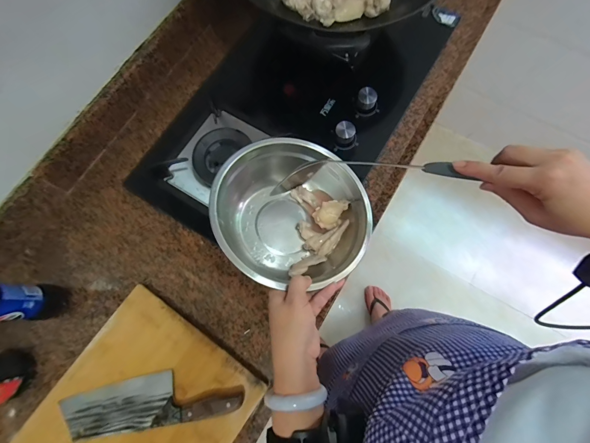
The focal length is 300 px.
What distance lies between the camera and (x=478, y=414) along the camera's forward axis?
19.3 cm

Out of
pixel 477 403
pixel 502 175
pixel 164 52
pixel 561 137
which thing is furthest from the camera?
pixel 561 137

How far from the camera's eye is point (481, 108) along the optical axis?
4.635ft

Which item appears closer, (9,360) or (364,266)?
(9,360)

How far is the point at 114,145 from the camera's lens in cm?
66.3

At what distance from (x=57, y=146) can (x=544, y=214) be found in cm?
76.5

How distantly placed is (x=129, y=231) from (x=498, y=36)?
1.472m

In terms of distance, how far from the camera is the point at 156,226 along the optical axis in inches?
24.01

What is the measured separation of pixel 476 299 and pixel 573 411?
4.181ft

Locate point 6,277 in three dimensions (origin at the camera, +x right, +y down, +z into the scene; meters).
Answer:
(-0.564, 0.110, 0.590)

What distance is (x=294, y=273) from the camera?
1.494 feet

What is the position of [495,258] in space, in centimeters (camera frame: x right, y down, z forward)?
(91.5, 16.7, 137.6)

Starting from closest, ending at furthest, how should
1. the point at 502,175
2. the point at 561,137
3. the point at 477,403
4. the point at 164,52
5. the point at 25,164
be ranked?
the point at 477,403, the point at 502,175, the point at 25,164, the point at 164,52, the point at 561,137

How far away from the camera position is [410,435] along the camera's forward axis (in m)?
0.230

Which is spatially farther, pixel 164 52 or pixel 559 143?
pixel 559 143

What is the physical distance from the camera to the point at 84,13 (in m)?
0.626

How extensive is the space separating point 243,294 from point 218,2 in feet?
2.251

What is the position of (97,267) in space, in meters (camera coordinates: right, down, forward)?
(-0.387, 0.089, 0.590)

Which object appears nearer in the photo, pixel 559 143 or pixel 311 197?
pixel 311 197

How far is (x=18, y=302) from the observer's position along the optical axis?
0.468 m

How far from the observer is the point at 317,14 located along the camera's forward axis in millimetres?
633

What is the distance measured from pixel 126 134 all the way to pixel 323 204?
0.484 meters

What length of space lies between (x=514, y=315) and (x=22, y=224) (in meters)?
1.664
